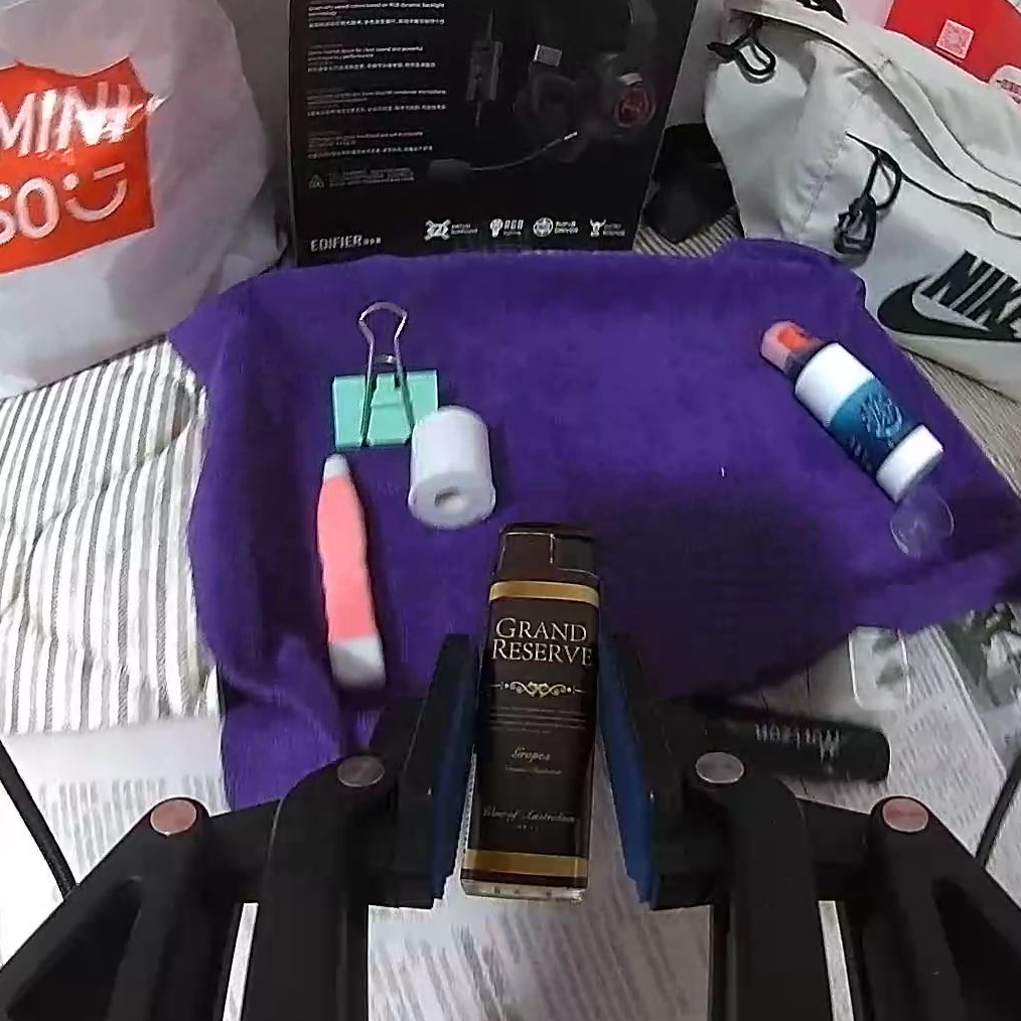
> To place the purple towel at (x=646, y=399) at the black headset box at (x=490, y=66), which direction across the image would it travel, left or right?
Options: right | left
left
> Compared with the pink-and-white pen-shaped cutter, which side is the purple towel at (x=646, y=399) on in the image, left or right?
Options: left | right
right
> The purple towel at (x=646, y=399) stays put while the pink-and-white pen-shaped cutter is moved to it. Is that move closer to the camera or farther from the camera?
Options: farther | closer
farther
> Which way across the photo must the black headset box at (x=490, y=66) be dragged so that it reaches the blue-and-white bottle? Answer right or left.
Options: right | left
right
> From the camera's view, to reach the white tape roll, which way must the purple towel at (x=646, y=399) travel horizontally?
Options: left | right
left
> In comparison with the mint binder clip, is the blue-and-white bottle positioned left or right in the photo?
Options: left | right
right
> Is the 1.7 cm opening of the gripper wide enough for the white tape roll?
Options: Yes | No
No
